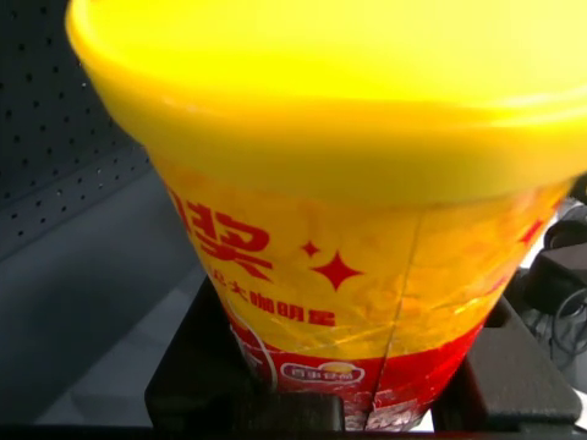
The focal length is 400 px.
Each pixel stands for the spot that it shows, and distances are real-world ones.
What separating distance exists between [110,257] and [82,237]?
0.037 metres

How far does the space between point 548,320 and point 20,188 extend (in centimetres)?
51.7

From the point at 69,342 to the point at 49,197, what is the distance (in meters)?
0.145

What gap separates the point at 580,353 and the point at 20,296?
520 millimetres

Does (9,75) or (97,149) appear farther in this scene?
(97,149)

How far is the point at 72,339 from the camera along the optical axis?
1.076 ft

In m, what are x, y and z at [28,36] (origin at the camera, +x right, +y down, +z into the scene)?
(-0.197, -0.137, 0.306)

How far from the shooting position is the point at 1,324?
0.322 meters

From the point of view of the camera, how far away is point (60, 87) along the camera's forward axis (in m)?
0.349

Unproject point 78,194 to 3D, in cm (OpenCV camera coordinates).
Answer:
(-22.0, -2.6, 41.9)

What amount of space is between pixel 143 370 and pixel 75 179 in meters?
0.207

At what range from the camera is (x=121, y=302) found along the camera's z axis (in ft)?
1.192

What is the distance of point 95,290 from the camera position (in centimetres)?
36.5

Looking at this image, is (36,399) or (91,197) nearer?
(36,399)

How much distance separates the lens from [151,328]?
0.352m

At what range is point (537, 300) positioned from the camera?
410 mm

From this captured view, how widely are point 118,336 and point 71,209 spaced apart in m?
0.156

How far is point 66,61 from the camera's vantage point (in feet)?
1.126

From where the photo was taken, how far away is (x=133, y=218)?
44.2 cm

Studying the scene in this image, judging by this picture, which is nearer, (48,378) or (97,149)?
(48,378)

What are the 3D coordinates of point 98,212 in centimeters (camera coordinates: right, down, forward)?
(-20.8, -0.8, 43.6)
